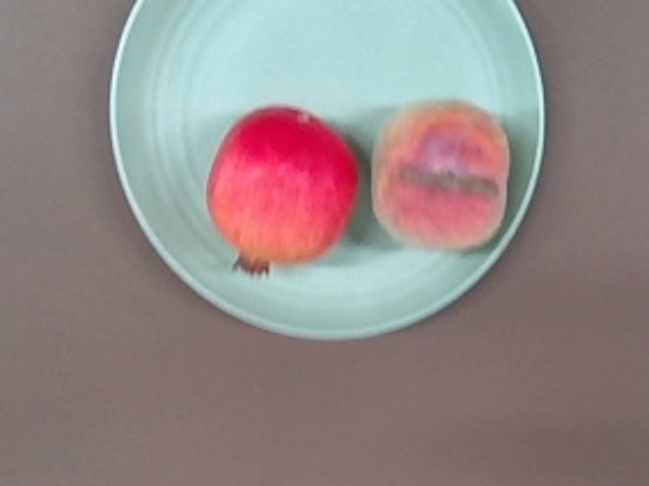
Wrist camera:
Q1. Set down on a tray, which would leave less free space on it, the peach near x=439, y=161 or the green plate near x=338, y=5?
(A) the peach
(B) the green plate
A1. B

Q2. With a single light equally far from each, which of the peach near x=439, y=161 or the green plate near x=338, y=5 would shade a bigger patch of the surface behind it?
(A) the peach
(B) the green plate
A2. B

Q3. To get the peach near x=439, y=161 more centred, should the arm rotate the camera a bit left?
(A) yes
(B) no
A3. B

